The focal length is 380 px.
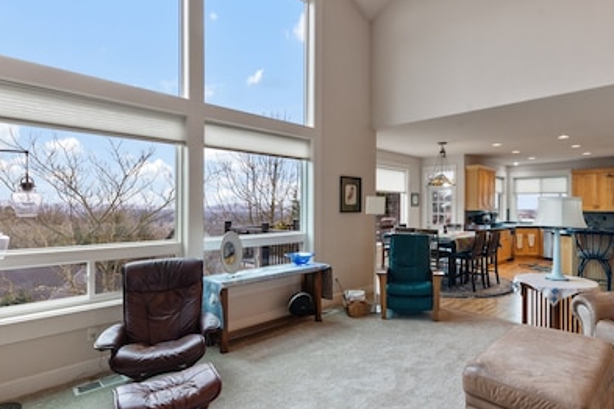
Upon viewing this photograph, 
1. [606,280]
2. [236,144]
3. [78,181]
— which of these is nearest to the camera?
[78,181]

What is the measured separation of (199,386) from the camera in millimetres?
2252

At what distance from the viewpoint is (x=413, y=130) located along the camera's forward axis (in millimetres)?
5674

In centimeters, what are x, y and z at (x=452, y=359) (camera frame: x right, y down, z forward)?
(130, 138, 317)

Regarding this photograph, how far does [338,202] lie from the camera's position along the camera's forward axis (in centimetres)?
526

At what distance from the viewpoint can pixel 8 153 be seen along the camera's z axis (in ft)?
10.8

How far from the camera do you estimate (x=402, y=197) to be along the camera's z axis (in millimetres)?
8466

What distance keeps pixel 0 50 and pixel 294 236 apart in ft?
10.1

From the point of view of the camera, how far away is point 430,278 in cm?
451

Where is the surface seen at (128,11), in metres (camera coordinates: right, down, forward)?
(-1.54, -1.73, 3.79)

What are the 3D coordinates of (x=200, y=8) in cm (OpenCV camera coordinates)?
(-99, -194, 405)

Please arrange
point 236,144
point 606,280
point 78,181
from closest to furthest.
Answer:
point 78,181
point 236,144
point 606,280

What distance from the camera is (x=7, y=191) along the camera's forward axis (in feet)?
10.8

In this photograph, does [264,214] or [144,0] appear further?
[264,214]

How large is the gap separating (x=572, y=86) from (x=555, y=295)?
2078 mm

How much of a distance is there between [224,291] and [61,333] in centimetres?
122

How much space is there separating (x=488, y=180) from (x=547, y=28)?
539 cm

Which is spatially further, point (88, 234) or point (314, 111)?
point (314, 111)

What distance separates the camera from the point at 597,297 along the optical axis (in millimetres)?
2722

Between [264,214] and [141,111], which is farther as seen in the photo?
[264,214]

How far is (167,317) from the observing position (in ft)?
10.9

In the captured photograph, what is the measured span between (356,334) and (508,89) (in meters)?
3.16

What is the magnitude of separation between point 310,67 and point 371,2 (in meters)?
1.41
